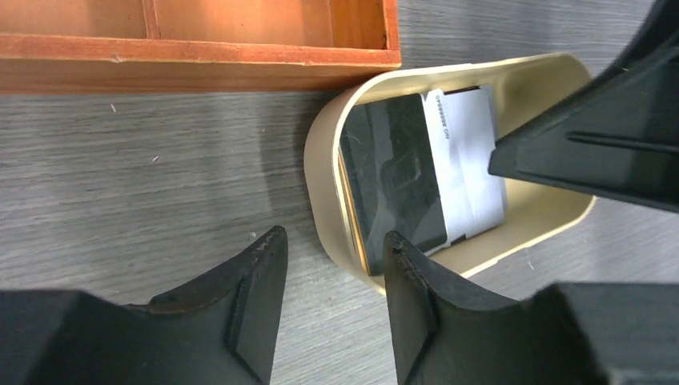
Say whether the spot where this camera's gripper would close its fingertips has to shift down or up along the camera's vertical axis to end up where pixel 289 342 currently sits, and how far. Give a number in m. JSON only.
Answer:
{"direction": "down", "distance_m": 0.057}

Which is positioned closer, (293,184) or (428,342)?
(428,342)

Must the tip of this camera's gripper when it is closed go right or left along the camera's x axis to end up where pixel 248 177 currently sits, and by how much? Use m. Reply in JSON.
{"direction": "left", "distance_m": 0.040}

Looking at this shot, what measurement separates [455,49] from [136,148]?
0.604 feet

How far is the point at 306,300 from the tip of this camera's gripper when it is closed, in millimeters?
49

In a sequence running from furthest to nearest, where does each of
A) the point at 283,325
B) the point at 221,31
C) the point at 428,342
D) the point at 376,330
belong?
the point at 376,330 → the point at 283,325 → the point at 221,31 → the point at 428,342

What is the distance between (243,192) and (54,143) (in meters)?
0.073

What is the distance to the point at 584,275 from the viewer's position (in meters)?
0.292

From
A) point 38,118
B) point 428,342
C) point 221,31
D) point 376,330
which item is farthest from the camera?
point 376,330

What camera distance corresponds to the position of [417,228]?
7.22 inches

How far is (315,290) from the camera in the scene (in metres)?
0.181

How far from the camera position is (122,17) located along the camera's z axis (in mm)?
134

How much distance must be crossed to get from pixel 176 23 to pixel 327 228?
4.20 inches

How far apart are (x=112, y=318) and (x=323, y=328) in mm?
156

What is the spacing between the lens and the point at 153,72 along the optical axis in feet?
0.365

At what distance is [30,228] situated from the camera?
0.127m

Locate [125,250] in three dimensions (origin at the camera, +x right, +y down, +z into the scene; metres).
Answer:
(-0.088, 0.023, 0.141)

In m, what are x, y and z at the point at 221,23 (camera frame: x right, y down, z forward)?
(-0.051, -0.075, 0.150)

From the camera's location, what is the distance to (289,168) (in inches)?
6.68

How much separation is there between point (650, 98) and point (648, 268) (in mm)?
299

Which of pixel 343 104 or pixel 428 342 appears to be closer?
pixel 428 342

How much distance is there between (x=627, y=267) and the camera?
1.060ft

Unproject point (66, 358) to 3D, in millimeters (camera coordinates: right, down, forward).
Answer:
(-27, 16, 34)

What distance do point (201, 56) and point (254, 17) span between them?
64 mm

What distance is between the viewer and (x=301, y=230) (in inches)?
6.88

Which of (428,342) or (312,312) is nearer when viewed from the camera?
(428,342)

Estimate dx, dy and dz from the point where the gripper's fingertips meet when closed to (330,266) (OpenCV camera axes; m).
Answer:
(-0.002, 0.020, 0.034)
